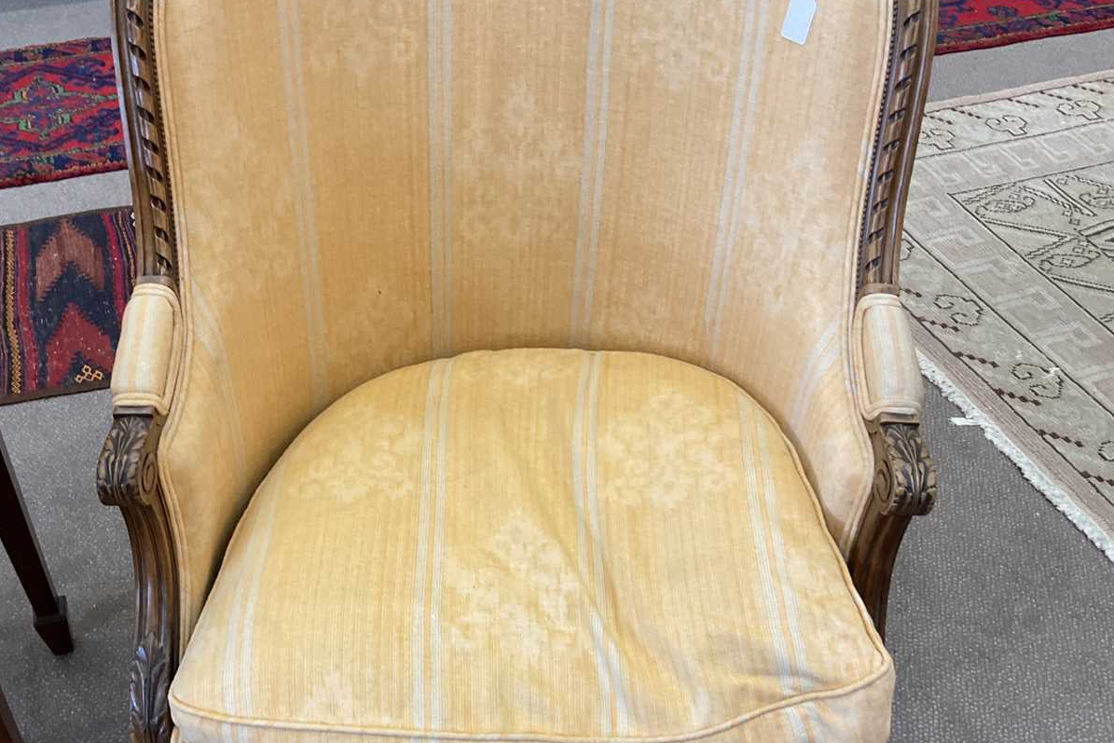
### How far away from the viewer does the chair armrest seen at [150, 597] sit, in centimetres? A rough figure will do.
119

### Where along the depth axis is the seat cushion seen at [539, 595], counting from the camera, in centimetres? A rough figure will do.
121

